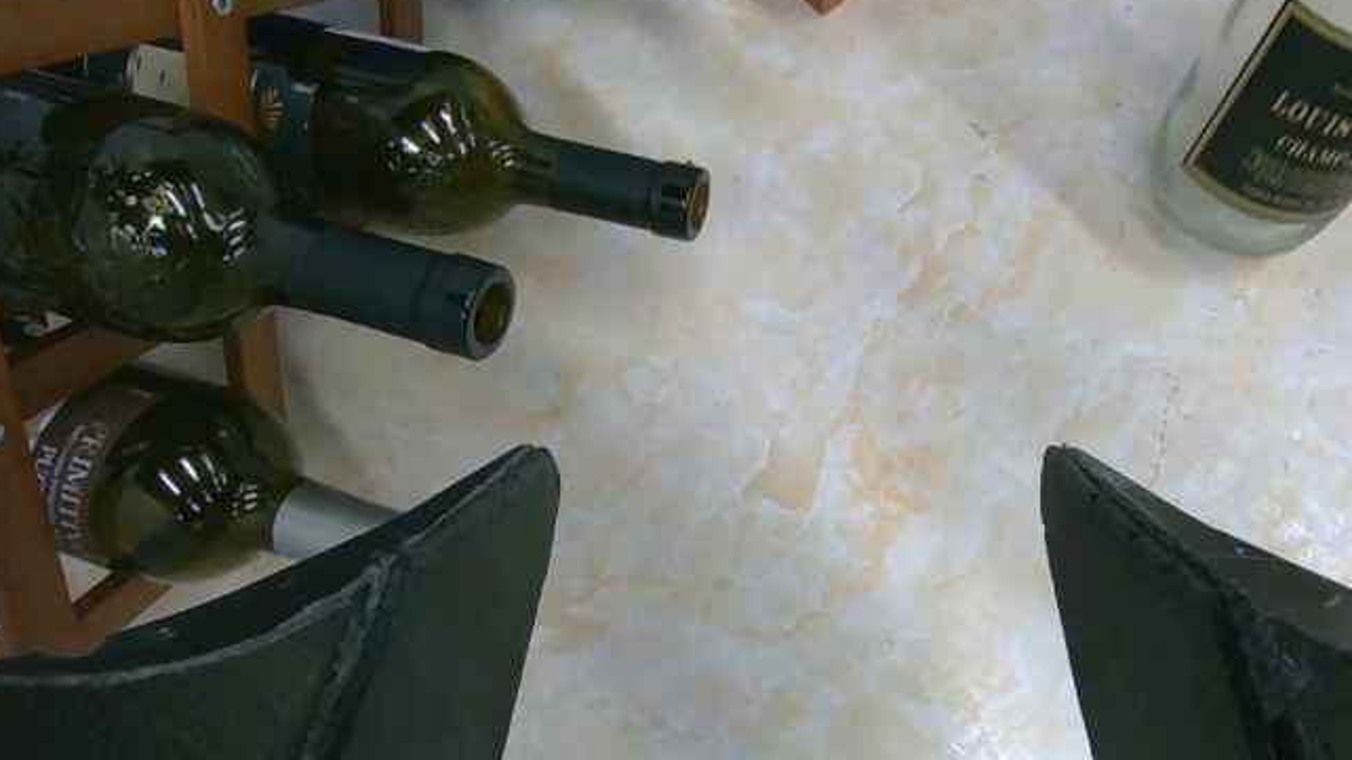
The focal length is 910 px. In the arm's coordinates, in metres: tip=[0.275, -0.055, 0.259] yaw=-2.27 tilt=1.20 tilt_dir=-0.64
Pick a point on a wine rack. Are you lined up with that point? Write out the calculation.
Wine rack: at (106, 3)
Going straight down, the gripper lands at: (878, 589)
Gap right in the image ≈ -0.218 m
Gap up in the image ≈ 0.159 m
Image right, in the arm's axes = (cos(yaw), sin(yaw)) = (cos(-2.27), sin(-2.27)) = (-0.644, -0.765)
Image up, in the arm's axes = (-sin(yaw), cos(yaw)) = (0.765, -0.644)
Move = gap right × image right + gap up × image up = -0.218 × (-0.644, -0.765) + 0.159 × (0.765, -0.644) = (0.262, 0.064) m
Goal = tip + move = (0.275, -0.055) + (0.262, 0.064) = (0.537, 0.009) m
Length of the move = √(0.262² + 0.064²) = 0.270 m
Lined up (within 0.02 m)? 0.270 ≥ 0.02, so no
